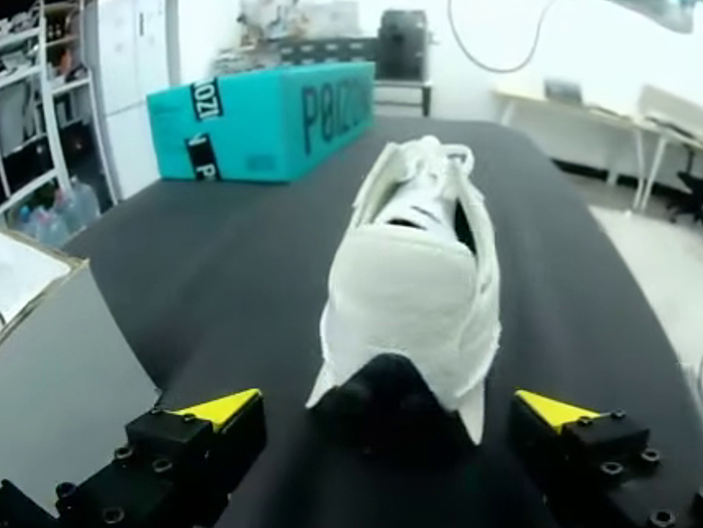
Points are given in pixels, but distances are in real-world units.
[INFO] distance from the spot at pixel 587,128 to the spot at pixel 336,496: 345.9 cm
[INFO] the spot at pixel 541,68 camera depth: 232.5 cm
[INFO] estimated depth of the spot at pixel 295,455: 15.7 cm
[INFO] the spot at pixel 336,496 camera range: 13.8 cm
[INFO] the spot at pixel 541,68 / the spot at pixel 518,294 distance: 308.6 cm
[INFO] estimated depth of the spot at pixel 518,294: 25.4 cm
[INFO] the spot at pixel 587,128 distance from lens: 247.1 cm
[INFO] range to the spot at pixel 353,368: 12.0 cm
